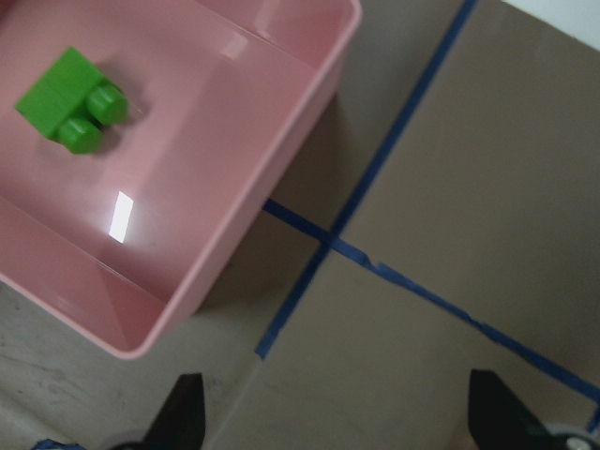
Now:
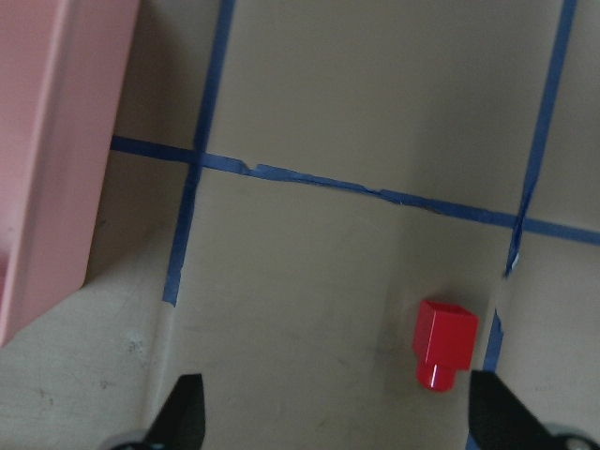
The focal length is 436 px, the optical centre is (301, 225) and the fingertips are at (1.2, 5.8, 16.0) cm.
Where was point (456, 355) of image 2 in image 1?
out of view
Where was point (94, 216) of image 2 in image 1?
[228, 257]
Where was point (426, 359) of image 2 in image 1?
out of view
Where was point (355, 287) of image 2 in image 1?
[431, 405]
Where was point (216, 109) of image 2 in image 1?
[360, 204]
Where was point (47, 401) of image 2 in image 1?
[120, 403]
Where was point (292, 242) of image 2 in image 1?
[387, 341]
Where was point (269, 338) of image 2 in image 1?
[334, 422]
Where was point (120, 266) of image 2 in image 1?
[230, 308]
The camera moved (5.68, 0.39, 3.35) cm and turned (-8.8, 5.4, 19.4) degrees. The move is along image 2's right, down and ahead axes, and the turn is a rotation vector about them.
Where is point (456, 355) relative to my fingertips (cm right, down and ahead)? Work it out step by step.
In image 1: out of view, so can't triangulate
Estimated depth ≈ 28.3 cm
Right of the camera = (x - centre x) × depth / focal length = (456 - 301) × 28.3 / 436 = 10.1 cm
Down from the camera = (y - centre y) × depth / focal length = (355 - 225) × 28.3 / 436 = 8.4 cm
From the fingertips = (right, down, depth) - fingertips = (10.1, 8.4, 28.3) - (1.2, 5.8, 16.0) = (8.9, 2.6, 12.3) cm
Between the fingers? no
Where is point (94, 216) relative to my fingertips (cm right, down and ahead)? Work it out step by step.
In image 1: (228, 257)
Lens distortion: small
Without the rotation = (228, 257) rotated by (8.8, -5.4, -19.4) degrees = (190, 221)
Disparity in x = 190 - 94 = 96 px
Pixels from centre = 190 - 301 = -111 px
Depth = (focal length × move right - pixels from centre × move ahead) / disparity = (436 × 5.68 - (-111) × 3.35) / 96 = (2476.48 - (-371.85)) / 96 = 2848.33 / 96 = 29.7 cm
Right of the camera = (x - centre x) × depth / focal length = (94 - 301) × 29.7 / 436 = -14.1 cm
Down from the camera = (y - centre y) × depth / focal length = (216 - 225) × 29.7 / 436 = -0.6 cm
From the fingertips = (right, down, depth) - fingertips = (-14.1, -0.6, 29.7) - (1.2, 5.8, 16.0) = (-15.3, -6.4, 13.7) cm
Between the fingers? no
